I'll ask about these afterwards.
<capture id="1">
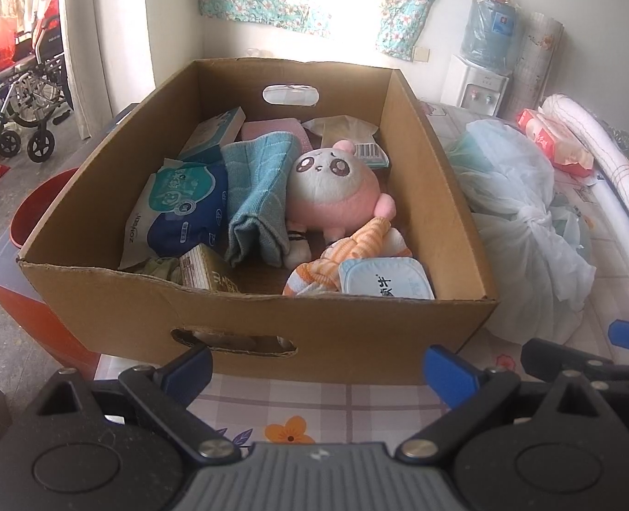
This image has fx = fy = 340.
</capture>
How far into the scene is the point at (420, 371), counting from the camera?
~219 mm.

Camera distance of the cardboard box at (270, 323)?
~170 mm.

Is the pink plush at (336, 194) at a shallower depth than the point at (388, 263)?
No.

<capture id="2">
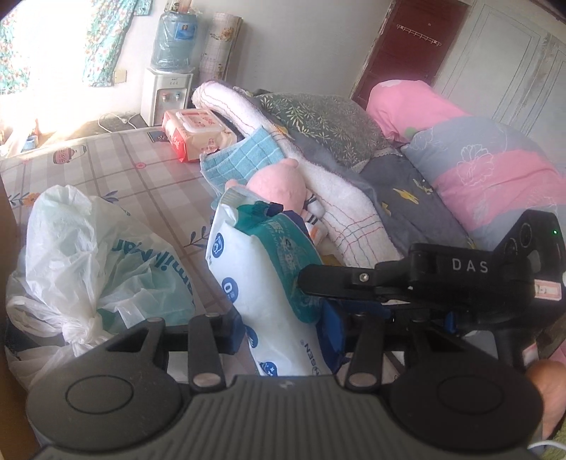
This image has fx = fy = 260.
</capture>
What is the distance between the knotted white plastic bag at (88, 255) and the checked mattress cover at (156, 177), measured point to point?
~285 mm.

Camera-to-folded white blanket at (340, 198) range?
~406 mm.

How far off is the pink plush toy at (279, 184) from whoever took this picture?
~349 mm.

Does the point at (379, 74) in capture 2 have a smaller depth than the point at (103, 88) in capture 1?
No.

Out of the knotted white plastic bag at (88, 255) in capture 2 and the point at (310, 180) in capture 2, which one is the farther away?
The point at (310, 180) in capture 2.

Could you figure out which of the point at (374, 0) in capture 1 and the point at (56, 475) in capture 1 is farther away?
The point at (374, 0) in capture 1.

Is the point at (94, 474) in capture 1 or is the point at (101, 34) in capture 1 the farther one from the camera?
The point at (101, 34) in capture 1.

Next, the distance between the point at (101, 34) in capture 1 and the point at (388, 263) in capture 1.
~1702 mm.

